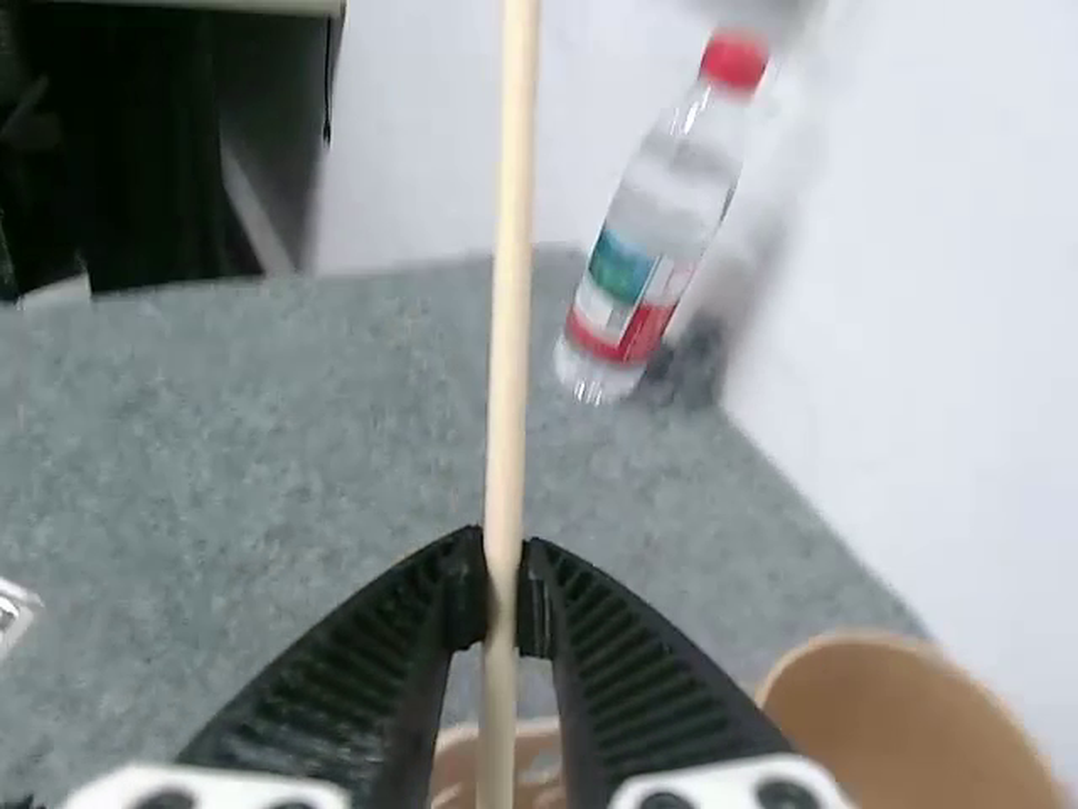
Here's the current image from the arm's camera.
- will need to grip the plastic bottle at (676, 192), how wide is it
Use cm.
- ~5.8 centimeters
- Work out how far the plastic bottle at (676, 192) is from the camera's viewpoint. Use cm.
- ~40.7 centimeters
